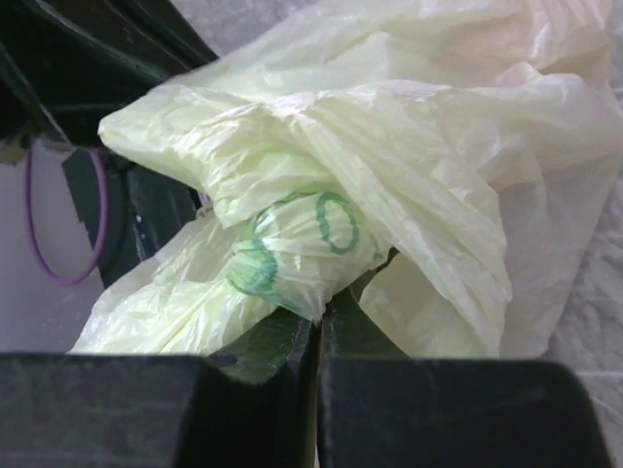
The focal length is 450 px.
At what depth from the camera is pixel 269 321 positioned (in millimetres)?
98

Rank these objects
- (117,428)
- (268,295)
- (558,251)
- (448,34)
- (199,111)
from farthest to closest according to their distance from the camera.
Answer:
(558,251) → (448,34) → (199,111) → (268,295) → (117,428)

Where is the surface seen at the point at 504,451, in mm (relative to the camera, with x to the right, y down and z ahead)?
(13, 14, 29)

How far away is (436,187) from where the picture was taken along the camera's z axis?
0.115 m

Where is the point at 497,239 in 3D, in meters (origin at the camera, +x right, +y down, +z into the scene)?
(0.051, 0.001, 0.120)

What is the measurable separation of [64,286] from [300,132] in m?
0.412

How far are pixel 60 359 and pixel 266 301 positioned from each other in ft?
0.219

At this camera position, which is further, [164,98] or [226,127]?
[164,98]

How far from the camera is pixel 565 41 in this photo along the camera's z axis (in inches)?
6.81

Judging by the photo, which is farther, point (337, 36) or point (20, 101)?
point (20, 101)

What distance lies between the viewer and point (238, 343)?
8.6 cm

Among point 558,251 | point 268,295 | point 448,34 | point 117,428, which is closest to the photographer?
point 117,428

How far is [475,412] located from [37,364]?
0.033 m

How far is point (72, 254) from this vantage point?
0.435m

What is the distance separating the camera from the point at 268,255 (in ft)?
0.332

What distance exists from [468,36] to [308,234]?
0.103 meters

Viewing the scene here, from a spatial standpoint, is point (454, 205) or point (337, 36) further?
point (337, 36)

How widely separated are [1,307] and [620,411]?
0.546 meters

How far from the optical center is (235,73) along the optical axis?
0.445 ft

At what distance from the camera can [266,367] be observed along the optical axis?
0.071 meters

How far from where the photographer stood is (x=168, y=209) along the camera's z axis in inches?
15.17

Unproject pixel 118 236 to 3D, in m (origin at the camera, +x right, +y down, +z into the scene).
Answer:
(-0.169, 0.002, 0.406)

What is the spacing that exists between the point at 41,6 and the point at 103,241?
0.313 meters
